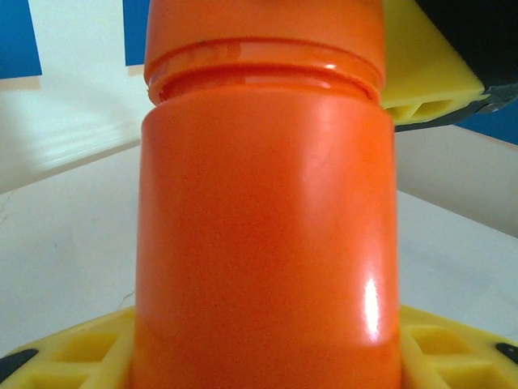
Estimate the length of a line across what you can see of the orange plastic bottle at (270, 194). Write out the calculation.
Physical size ≈ 4.8 cm
Edges: (140, 194), (395, 194)
Size in the image = 395 - 140 = 255 px
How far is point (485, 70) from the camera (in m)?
0.09
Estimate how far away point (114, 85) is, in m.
0.48
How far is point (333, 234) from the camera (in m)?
0.05
